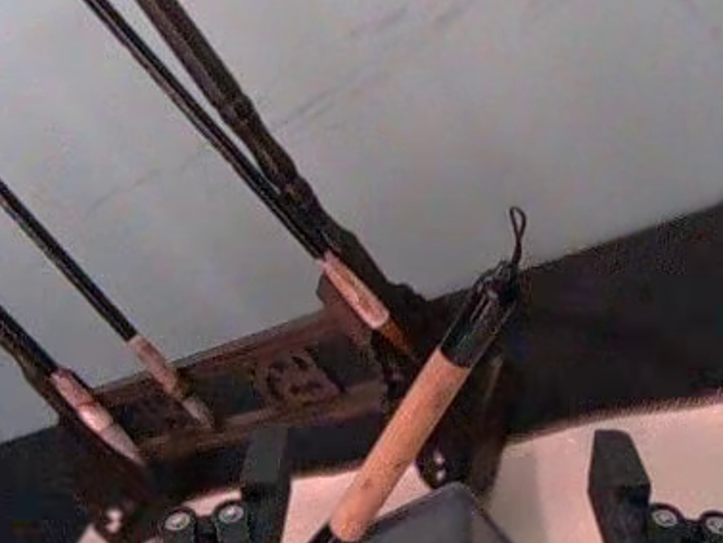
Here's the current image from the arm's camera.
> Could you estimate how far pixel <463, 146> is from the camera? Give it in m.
0.45m
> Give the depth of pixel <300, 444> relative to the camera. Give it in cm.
47cm
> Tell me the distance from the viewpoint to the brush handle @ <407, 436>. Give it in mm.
251mm
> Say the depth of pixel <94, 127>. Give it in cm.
55cm
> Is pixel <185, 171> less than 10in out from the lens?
nope
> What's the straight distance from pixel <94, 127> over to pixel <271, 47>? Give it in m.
0.17m
